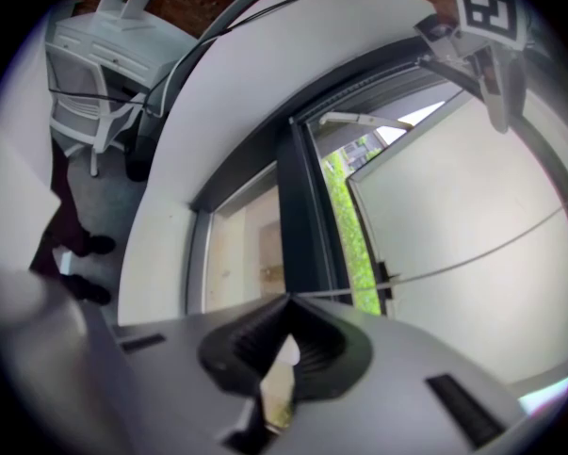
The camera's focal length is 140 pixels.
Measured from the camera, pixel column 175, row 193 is 616 mm away.
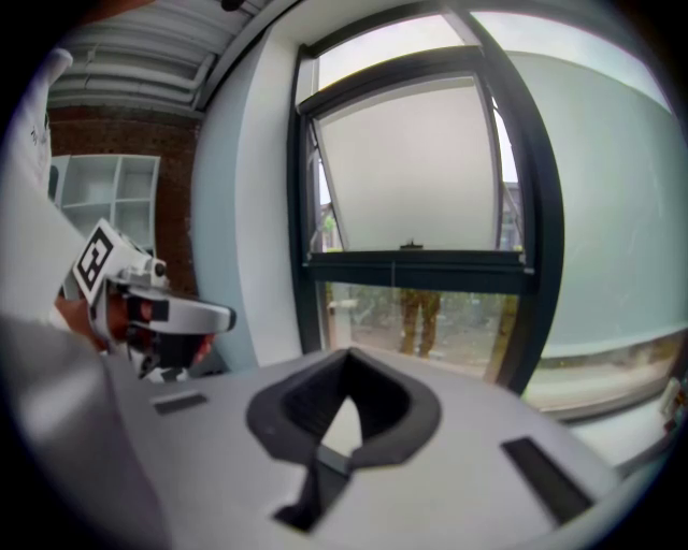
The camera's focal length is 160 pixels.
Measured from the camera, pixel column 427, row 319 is 716 mm away.
